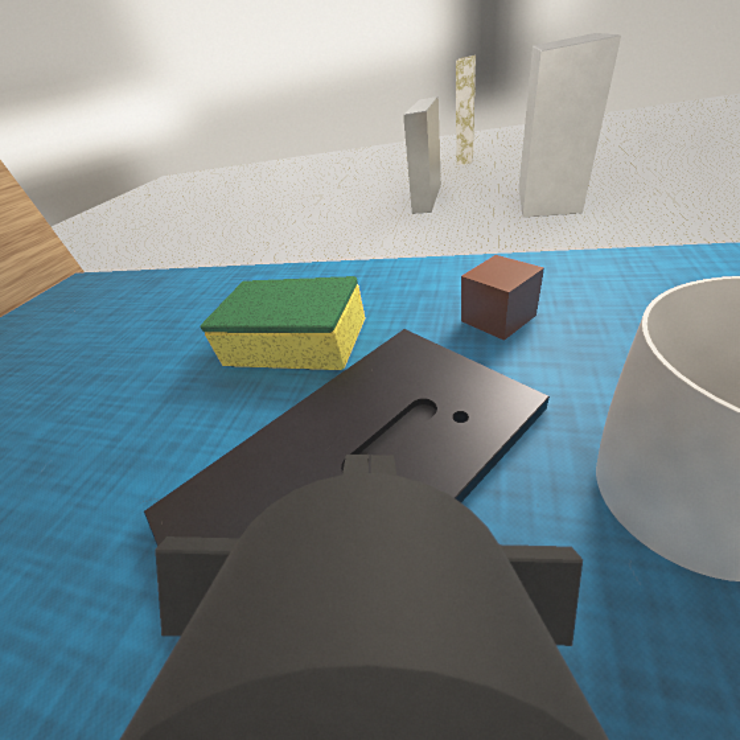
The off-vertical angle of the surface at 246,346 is 0 degrees.
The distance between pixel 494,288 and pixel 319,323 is 12.0 cm.
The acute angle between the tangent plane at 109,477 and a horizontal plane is 0 degrees.
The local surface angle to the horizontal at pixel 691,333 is 89 degrees.
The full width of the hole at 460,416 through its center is 0.9 cm.
